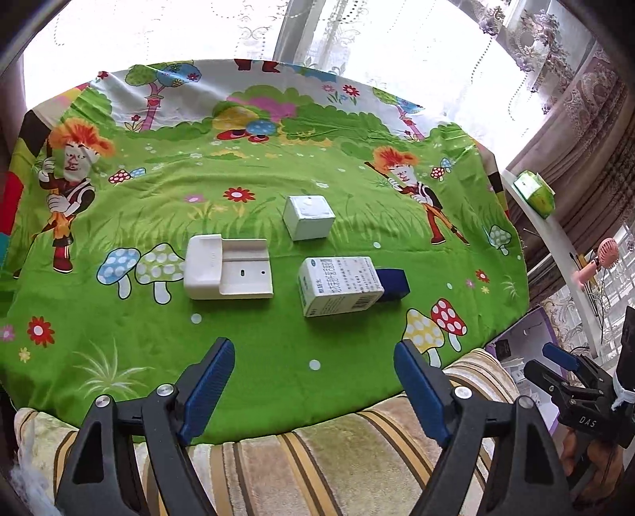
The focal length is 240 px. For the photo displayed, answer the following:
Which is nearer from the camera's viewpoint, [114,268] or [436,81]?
[114,268]

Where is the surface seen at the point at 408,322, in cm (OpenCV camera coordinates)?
(10.7, 5.3, 25.7)

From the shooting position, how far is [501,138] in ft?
1.951

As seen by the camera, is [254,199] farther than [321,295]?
Yes

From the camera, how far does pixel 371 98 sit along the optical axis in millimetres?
490

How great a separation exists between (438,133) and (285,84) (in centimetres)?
37.1

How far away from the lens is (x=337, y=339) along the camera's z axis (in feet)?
0.736

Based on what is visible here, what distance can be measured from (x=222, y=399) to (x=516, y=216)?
1362mm

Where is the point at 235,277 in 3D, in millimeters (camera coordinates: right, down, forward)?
(-75, 3, 229)

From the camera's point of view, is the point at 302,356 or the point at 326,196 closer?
the point at 302,356

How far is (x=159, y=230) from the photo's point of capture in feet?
0.756

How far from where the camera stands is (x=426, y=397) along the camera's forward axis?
0.073 metres

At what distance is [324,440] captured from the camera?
14.1 centimetres

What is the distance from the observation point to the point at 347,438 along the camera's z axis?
141 mm

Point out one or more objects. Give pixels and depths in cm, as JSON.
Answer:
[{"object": "white printed carton", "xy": [339, 285], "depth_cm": 20.9}, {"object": "small dark blue box", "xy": [393, 283], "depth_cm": 24.9}, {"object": "green cartoon-print cloth", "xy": [277, 337], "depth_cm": 20.9}, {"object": "white cube-shaped box", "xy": [308, 216], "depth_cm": 25.4}, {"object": "white moulded plastic holder", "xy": [228, 267], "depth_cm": 23.3}]

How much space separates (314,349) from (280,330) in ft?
0.115

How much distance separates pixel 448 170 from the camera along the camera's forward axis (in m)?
0.427

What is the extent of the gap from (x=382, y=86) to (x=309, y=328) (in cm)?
65.1
